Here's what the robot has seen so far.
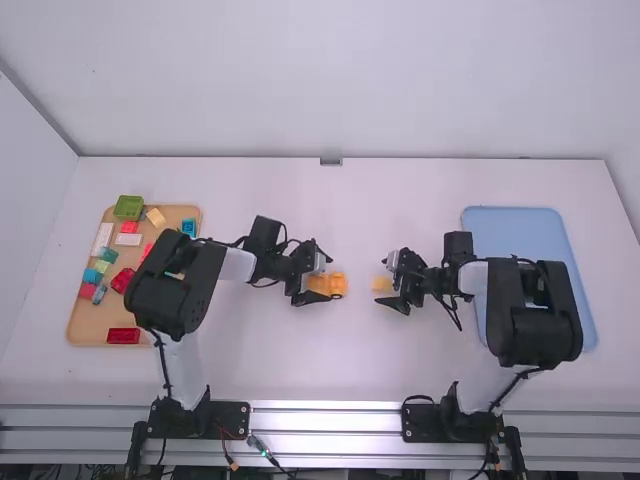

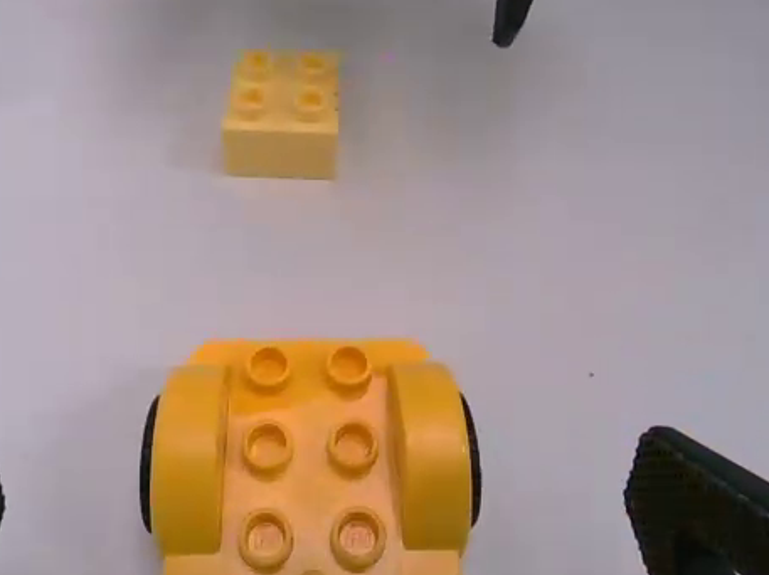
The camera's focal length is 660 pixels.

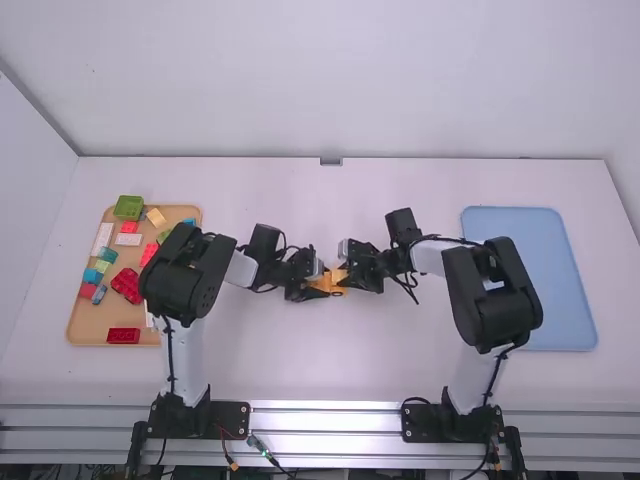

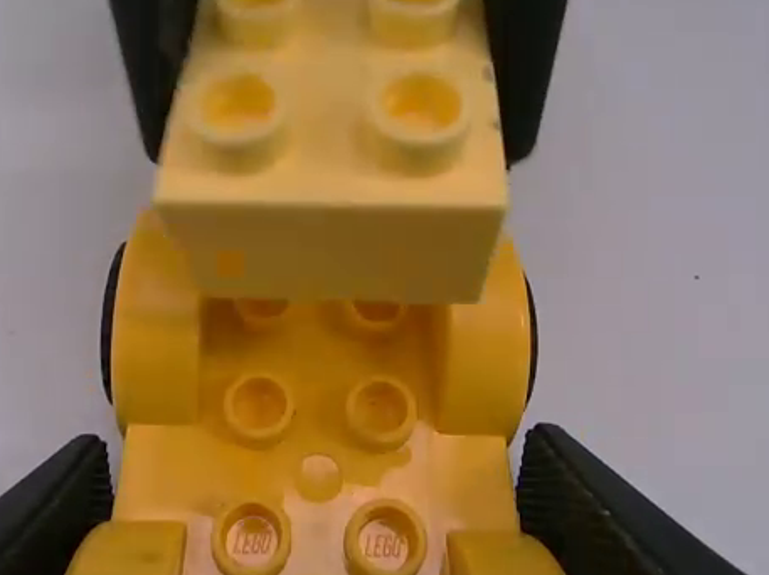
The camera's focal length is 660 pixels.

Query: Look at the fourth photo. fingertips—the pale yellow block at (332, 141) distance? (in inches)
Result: 2.1 inches
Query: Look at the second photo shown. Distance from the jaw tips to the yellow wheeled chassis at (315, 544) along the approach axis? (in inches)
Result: 0.3 inches
